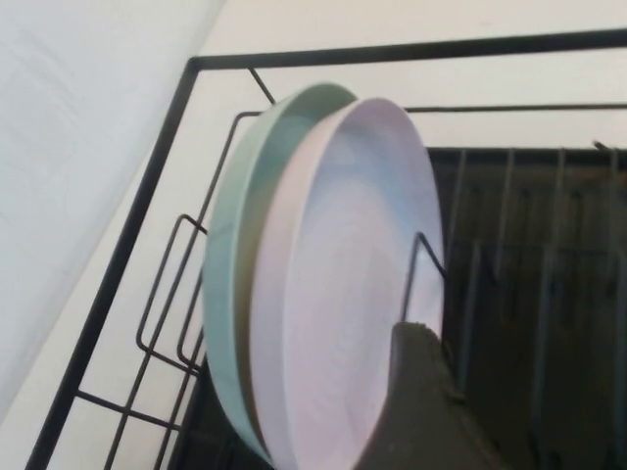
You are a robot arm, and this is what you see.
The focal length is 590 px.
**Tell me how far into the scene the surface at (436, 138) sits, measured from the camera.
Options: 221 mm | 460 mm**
460 mm

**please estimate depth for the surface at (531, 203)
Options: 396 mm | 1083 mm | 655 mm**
396 mm

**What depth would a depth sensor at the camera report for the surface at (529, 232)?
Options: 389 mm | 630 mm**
389 mm

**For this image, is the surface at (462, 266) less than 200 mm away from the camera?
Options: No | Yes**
No

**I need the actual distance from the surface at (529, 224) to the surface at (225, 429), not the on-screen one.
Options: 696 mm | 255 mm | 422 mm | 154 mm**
255 mm

